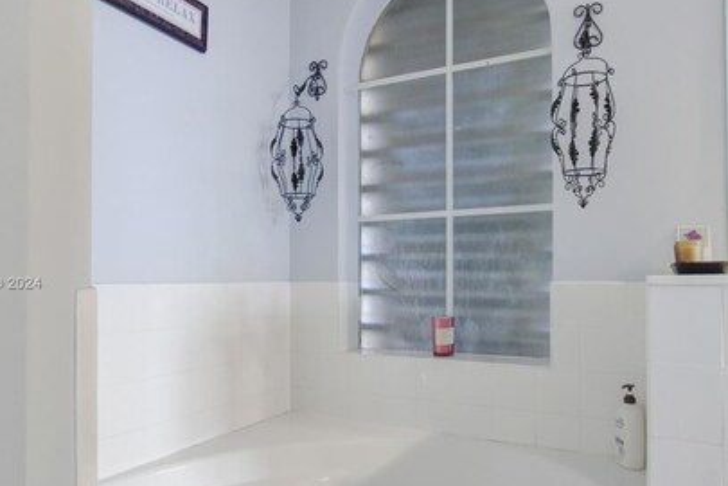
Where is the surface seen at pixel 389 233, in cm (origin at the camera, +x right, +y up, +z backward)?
(11, 4, -232)

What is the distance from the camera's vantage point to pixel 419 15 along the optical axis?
7.61 ft

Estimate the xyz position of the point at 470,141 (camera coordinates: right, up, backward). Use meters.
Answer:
(0.41, 0.38, -2.18)

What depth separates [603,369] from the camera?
172 cm

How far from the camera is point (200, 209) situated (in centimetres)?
190

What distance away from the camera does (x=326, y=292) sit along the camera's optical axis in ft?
7.39

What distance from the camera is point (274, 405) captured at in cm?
217

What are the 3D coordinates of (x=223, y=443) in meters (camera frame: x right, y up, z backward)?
(-0.46, -0.66, -1.83)

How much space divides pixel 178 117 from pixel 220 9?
0.48 metres

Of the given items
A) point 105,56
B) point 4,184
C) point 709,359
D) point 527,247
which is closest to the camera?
point 4,184

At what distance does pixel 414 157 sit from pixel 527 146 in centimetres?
45

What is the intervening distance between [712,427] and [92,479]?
41.9 inches

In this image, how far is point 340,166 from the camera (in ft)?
7.50

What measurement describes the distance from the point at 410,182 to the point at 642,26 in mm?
954

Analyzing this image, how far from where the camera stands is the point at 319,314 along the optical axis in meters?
2.25

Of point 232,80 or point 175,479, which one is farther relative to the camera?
point 232,80

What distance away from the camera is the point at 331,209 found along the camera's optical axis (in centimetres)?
228

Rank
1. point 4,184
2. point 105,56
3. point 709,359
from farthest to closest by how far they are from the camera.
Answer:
point 105,56 → point 709,359 → point 4,184

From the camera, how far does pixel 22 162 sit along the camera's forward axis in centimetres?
32

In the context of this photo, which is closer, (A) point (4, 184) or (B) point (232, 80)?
(A) point (4, 184)

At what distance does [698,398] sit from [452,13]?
171 cm

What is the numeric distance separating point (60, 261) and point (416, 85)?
2.11 m
